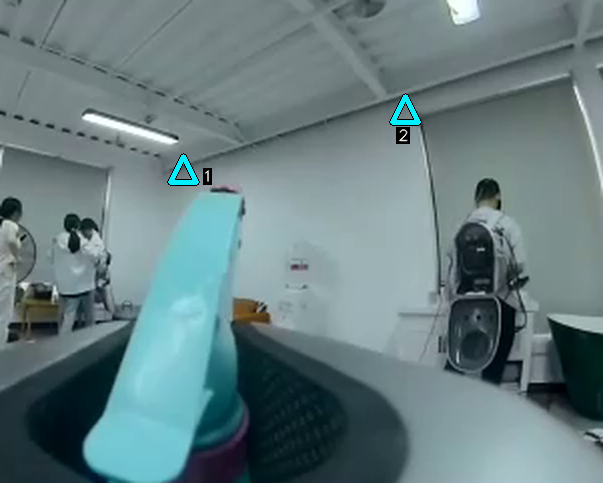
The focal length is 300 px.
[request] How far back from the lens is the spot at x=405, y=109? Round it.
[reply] approx. 3.0 m
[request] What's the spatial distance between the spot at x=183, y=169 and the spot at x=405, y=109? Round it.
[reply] approx. 3.4 m
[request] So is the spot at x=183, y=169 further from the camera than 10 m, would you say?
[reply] no
